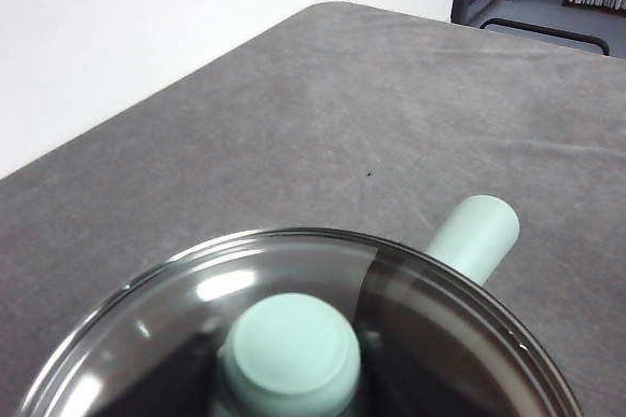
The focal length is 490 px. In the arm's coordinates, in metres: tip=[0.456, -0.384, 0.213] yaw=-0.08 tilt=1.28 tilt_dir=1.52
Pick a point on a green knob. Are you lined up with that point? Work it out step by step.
Green knob: at (294, 355)
Going straight down, the gripper lands at: (293, 338)
Offset right in the picture ≈ 0.001 m
Offset up in the picture ≈ -0.014 m
Picture right, in the arm's axes = (cos(yaw), sin(yaw)) = (cos(-0.08), sin(-0.08)) = (0.997, -0.080)
Picture up, in the arm's axes = (-sin(yaw), cos(yaw)) = (0.080, 0.997)
Move = offset right × picture right + offset up × picture up = 0.001 × (0.997, -0.080) + (-0.014) × (0.080, 0.997) = (0.000, -0.014) m
Goal = tip + move = (0.456, -0.384) + (0.000, -0.014) = (0.456, -0.398) m
Length of the move = √(0.000² + (-0.014)²) = 0.014 m
Lined up (within 0.02 m)? 0.014 < 0.02, so yes
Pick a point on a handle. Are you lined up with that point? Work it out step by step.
Handle: at (475, 236)
Going straight down, the gripper lands at: (293, 338)
Offset right in the picture ≈ 0.079 m
Offset up in the picture ≈ 0.092 m
Picture right, in the arm's axes = (cos(yaw), sin(yaw)) = (cos(-0.08), sin(-0.08)) = (0.997, -0.080)
Picture up, in the arm's axes = (-sin(yaw), cos(yaw)) = (0.080, 0.997)
Move = offset right × picture right + offset up × picture up = 0.079 × (0.997, -0.080) + 0.092 × (0.080, 0.997) = (0.086, 0.085) m
Goal = tip + move = (0.456, -0.384) + (0.086, 0.085) = (0.542, -0.299) m
Length of the move = √(0.086² + 0.085²) = 0.121 m
Lined up (within 0.02 m)? 0.121 ≥ 0.02, so no
